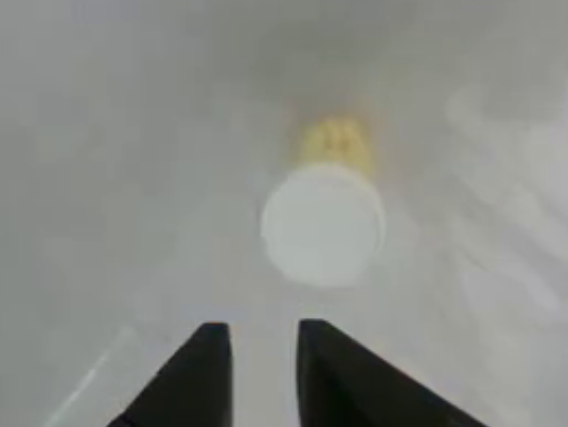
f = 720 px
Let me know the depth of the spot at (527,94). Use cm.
21.3 cm
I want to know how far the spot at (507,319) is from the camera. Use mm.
243 mm
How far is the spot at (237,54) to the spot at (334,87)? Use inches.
1.2 in
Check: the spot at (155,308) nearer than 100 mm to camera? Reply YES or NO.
NO
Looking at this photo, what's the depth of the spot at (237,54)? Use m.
0.218 m
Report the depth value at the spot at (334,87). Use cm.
21.9 cm
